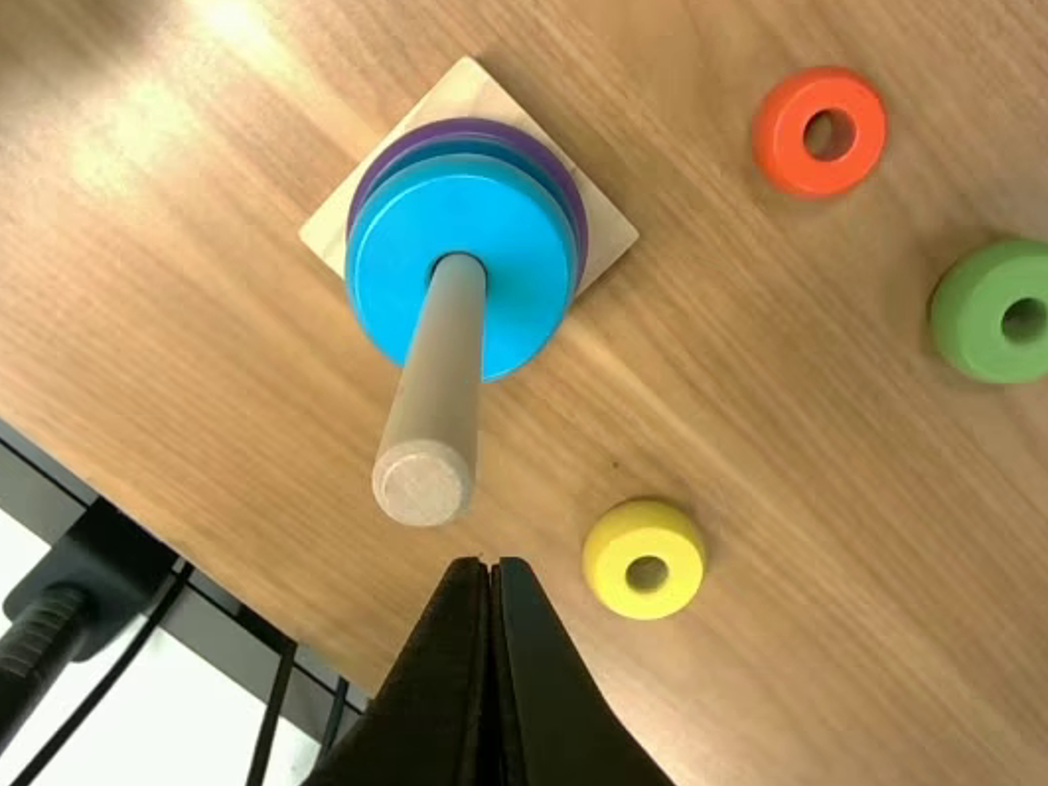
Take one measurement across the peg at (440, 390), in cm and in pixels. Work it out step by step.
Physical size ≈ 1.3 cm
Endpoints: (397, 386), (477, 395)
Apparent size = √((477 − 397)² + (395 − 386)²) = 81 px
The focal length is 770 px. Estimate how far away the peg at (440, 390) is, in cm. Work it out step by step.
Depth = focal length × physical size ÷ apparent size = 770 × 1.3 ÷ 81 = 12.4 cm
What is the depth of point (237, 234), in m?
0.279
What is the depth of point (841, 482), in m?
0.312
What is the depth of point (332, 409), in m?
0.301
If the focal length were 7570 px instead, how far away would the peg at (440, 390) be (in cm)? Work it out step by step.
Depth = focal length × physical size ÷ apparent size = 7570 × 1.3 ÷ 81 = 121.5 cm
